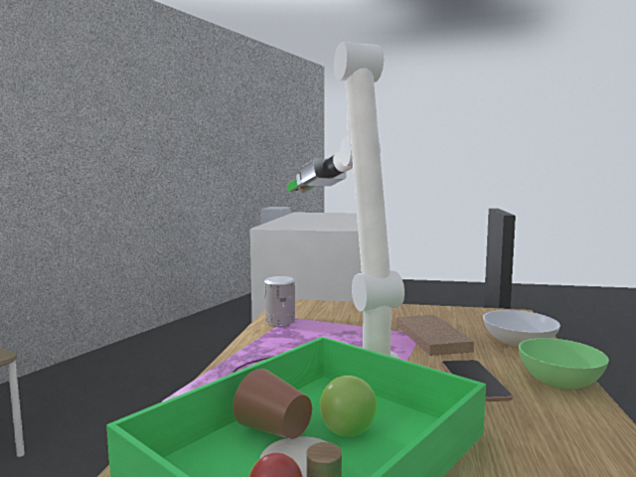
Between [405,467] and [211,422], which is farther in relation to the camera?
[211,422]

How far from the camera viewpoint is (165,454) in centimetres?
62.3

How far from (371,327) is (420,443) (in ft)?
1.06

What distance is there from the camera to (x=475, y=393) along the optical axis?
2.117 feet

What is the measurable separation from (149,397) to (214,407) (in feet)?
7.14

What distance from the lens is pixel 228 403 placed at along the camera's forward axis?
2.288ft

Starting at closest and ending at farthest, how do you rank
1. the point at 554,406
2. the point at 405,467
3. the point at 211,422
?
the point at 405,467 → the point at 211,422 → the point at 554,406

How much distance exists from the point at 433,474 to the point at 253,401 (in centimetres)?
24.6

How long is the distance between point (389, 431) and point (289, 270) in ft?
4.79

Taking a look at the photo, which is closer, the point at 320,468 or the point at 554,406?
the point at 320,468

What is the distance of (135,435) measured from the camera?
587 mm

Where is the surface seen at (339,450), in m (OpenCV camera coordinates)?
(0.025, 0.250, 0.560)

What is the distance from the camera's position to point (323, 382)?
843mm

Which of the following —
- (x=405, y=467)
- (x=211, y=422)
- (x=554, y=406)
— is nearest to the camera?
(x=405, y=467)

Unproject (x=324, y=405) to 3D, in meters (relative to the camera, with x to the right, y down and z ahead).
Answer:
(0.009, 0.230, 0.654)

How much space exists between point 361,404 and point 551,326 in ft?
2.00

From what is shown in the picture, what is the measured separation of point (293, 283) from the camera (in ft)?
3.79

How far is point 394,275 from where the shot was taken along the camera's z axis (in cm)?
84.8

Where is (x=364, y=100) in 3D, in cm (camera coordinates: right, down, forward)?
(8.3, -24.7, 85.9)

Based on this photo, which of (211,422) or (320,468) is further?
(211,422)

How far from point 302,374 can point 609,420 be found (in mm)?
477

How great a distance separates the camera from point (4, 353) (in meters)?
2.04

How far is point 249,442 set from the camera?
65.5cm
